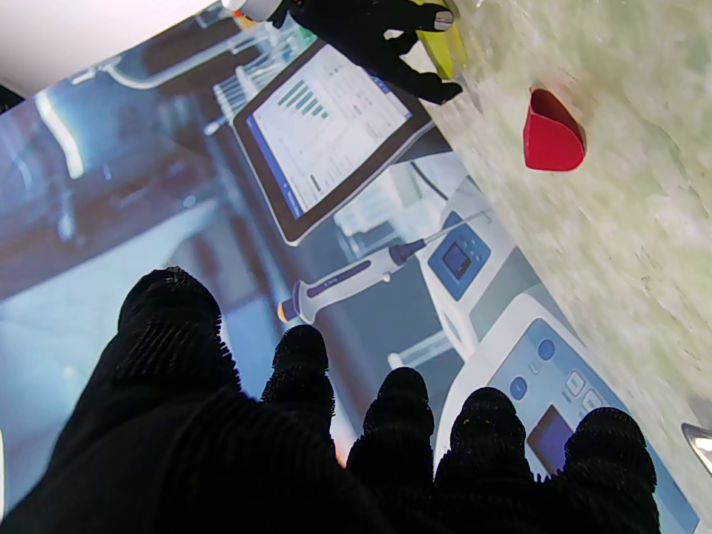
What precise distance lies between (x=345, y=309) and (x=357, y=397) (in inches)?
5.98

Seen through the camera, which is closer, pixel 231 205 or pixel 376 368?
pixel 376 368

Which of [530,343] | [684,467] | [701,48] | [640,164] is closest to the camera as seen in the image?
[701,48]

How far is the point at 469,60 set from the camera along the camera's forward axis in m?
0.409

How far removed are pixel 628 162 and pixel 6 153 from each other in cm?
137.3

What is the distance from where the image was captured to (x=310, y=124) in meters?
0.907

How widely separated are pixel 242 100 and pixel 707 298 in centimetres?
98.8

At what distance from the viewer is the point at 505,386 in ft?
1.999

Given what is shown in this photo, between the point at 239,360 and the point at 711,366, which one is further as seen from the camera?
the point at 239,360

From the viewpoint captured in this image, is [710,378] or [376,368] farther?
[376,368]

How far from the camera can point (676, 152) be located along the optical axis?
0.652ft

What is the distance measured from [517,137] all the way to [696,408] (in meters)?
0.296

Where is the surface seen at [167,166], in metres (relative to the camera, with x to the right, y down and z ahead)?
(-0.433, -0.233, 0.968)

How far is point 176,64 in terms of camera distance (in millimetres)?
1073

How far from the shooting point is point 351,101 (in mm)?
901

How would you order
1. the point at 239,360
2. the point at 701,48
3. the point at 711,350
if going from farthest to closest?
the point at 239,360
the point at 711,350
the point at 701,48

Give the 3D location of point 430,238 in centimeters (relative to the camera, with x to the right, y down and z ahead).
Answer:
(13.7, -5.3, 73.2)

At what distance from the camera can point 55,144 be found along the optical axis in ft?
3.493

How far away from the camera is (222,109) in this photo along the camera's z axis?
3.255 feet

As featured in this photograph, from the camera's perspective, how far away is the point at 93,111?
107.3cm

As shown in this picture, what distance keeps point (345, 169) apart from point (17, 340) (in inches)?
30.27

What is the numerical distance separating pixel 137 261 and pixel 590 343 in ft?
2.855

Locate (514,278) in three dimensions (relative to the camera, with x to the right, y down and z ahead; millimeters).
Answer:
(267, 19, 665)
